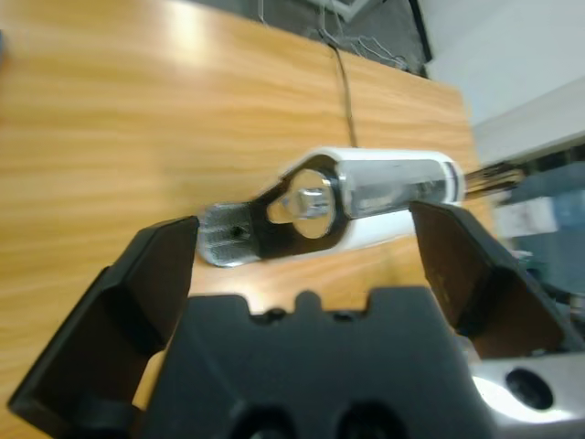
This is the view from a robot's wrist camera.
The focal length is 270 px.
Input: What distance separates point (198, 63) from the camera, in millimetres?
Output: 396 mm
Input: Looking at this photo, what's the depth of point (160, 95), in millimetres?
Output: 357 mm
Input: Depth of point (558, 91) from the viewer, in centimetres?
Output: 139.8 cm
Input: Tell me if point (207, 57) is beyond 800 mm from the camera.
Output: nope
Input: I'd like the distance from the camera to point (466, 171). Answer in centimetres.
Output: 86.0 cm
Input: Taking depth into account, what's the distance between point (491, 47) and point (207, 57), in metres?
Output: 2.174 m
